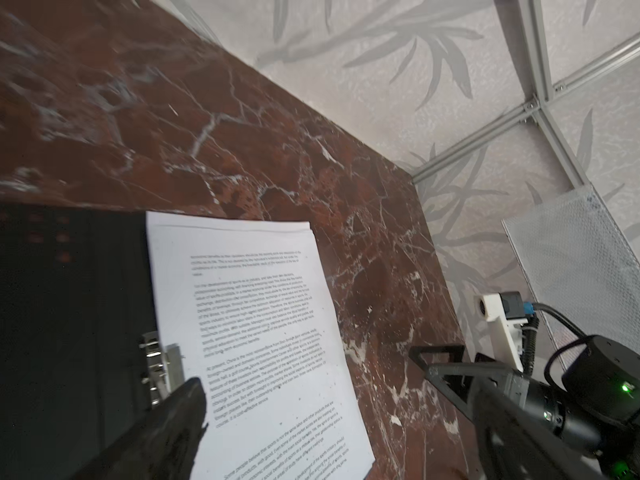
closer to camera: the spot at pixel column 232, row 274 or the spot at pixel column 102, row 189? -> The spot at pixel column 102, row 189
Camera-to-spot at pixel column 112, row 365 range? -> ~21.1 cm
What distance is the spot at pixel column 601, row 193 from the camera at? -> ~58.4 cm
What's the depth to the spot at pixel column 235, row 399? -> ~25.6 cm
